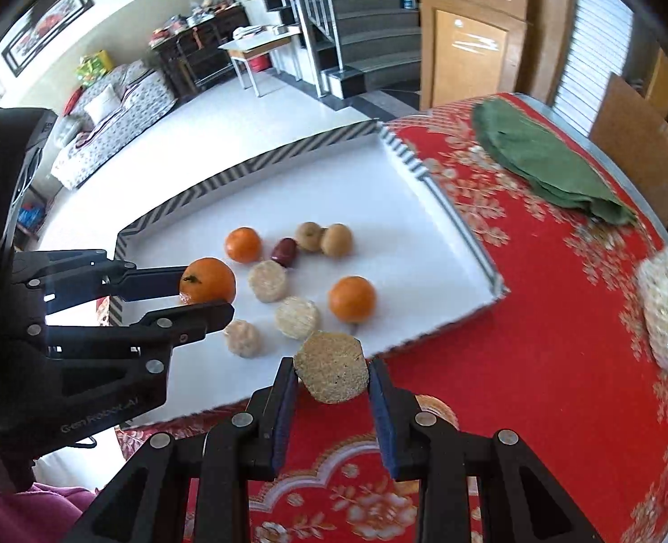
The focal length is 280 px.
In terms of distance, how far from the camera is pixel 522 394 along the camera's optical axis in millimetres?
164

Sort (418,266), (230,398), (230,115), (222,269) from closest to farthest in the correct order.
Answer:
(222,269) → (230,398) → (418,266) → (230,115)

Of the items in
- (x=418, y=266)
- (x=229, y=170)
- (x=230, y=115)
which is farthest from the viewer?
(x=230, y=115)

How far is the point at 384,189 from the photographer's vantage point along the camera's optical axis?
0.26m

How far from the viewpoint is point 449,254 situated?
0.22 metres

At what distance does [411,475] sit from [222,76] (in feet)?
10.75

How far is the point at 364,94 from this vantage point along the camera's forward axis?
1726 millimetres

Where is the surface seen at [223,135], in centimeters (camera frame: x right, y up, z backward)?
(-76.4, 97.9, -168.4)

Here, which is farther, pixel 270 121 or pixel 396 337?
pixel 270 121

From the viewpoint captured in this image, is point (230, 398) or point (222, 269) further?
point (230, 398)

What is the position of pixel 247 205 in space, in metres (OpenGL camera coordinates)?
(-0.091, 0.071, -0.277)

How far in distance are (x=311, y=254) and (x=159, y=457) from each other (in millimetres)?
200

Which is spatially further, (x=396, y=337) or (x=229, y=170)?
(x=229, y=170)

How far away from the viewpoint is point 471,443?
0.07 meters

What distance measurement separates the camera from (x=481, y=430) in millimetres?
159

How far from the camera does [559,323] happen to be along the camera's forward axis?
0.18 metres

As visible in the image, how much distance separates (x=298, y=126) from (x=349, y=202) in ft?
5.30

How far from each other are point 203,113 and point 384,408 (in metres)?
2.64

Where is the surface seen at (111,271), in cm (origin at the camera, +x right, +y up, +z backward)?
(-12.9, 0.4, -12.3)

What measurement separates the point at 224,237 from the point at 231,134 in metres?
1.79

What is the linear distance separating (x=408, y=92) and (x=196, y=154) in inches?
61.89

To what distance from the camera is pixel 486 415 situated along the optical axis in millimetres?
163

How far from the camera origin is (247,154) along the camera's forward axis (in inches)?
59.66
